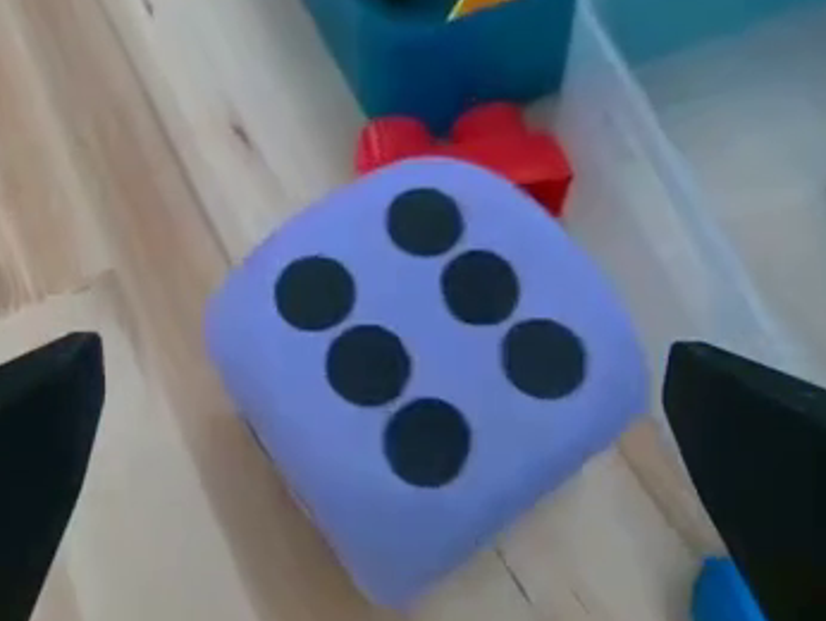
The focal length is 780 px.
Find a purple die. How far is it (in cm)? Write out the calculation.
Pixel: (423, 342)
Edge pixels: (278, 464), (575, 244)
Size in pixels = √((575 - 278)² + (464 - 244)²) = 370 px
Real size ≈ 7.9 cm
Depth = focal length × real size / size in pixels = 780 × 7.9 / 370 = 16.7 cm
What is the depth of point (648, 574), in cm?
20.9
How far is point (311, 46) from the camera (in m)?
0.300
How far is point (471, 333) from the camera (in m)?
0.158
